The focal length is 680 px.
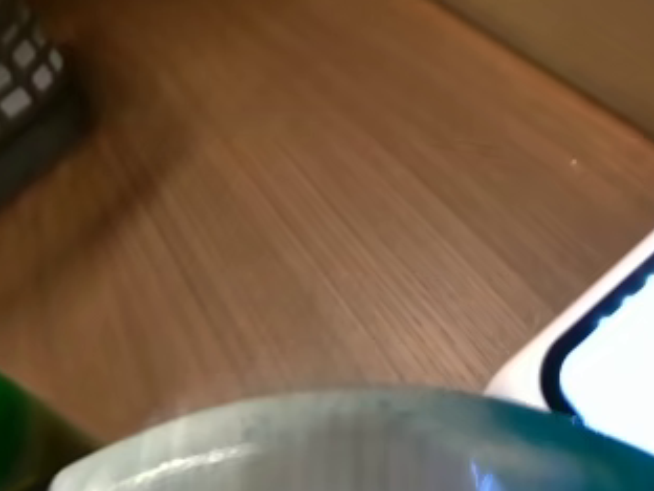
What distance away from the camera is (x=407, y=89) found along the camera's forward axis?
1.420ft

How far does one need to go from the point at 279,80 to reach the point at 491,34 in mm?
155

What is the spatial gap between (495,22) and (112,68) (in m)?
0.360

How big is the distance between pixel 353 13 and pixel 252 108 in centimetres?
11.2

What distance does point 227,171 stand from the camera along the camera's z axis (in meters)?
0.454

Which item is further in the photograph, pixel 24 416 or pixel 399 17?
pixel 399 17

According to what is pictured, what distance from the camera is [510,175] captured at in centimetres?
35.1

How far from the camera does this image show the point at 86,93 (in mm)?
613

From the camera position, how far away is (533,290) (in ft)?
0.989

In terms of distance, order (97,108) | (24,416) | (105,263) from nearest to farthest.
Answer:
1. (24,416)
2. (105,263)
3. (97,108)

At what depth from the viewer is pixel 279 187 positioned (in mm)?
420

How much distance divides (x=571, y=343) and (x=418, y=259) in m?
0.141

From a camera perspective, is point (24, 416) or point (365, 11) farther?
point (365, 11)

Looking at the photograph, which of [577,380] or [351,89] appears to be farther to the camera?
[351,89]

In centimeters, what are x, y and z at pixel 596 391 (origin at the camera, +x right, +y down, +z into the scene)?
(7.8, 4.2, 19.2)

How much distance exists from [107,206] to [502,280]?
0.294 meters

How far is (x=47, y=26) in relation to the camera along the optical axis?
76.1 cm

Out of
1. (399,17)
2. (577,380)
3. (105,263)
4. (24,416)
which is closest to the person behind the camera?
(577,380)

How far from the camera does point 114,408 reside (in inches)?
14.18

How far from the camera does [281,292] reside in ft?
1.192

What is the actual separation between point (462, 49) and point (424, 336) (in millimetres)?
216

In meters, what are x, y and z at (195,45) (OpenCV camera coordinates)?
(-0.111, -0.172, 0.591)

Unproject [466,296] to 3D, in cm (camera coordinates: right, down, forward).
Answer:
(6.6, 2.4, 31.4)
